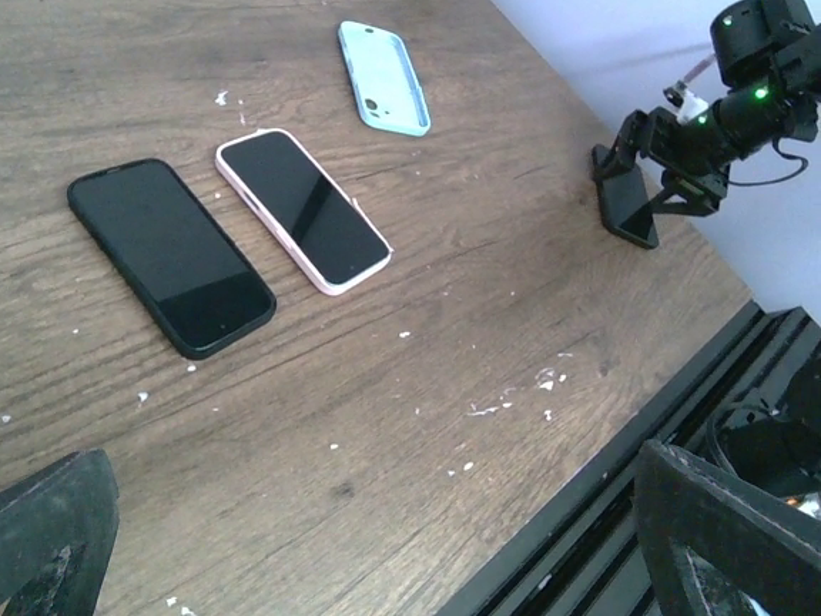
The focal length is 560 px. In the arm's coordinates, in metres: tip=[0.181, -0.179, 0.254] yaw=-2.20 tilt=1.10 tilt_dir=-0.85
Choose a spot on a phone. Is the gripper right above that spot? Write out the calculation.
Phone: at (176, 258)
Spot straight below the gripper: (188, 608)
Error right in the image ≈ -0.045 m
Error up in the image ≈ 0.200 m
Image right, in the arm's axes = (cos(yaw), sin(yaw)) = (cos(-2.20), sin(-2.20)) = (-0.589, -0.808)
Image up, in the arm's axes = (-sin(yaw), cos(yaw)) = (0.808, -0.589)
Move = error right · image right + error up · image up = -0.045 · (-0.589, -0.808) + 0.200 · (0.808, -0.589) = (0.188, -0.081) m
Target = tip + move = (0.181, -0.179) + (0.188, -0.081) = (0.369, -0.260) m
Distance to move = √(0.188² + (-0.081)²) = 0.205 m
Lined up (within 0.02 m)? 0.205 ≥ 0.02, so no
